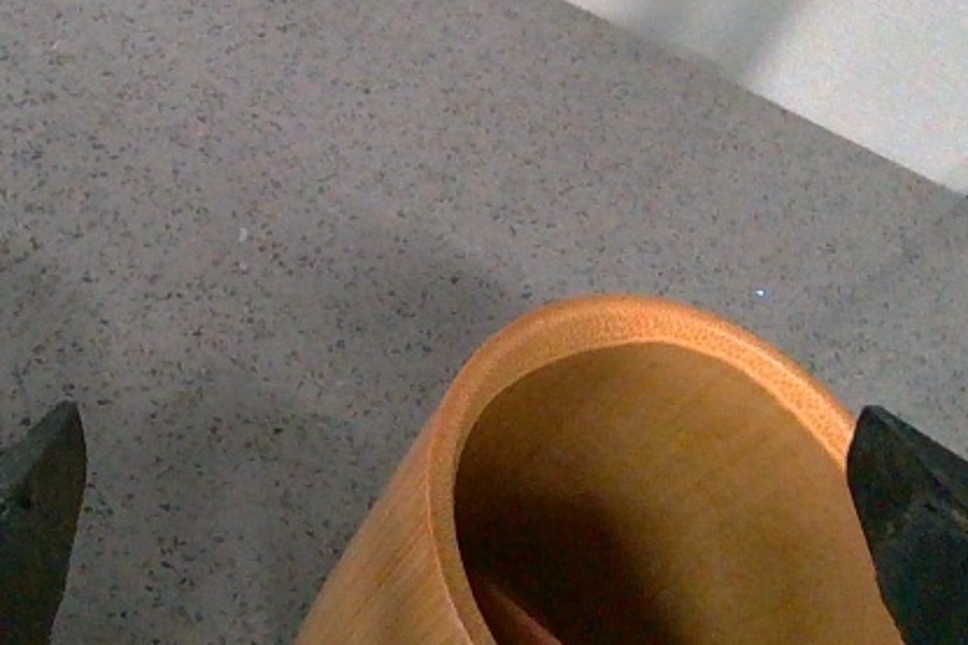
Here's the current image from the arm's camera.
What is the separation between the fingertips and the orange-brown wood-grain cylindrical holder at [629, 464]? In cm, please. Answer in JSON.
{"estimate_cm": 9.9}
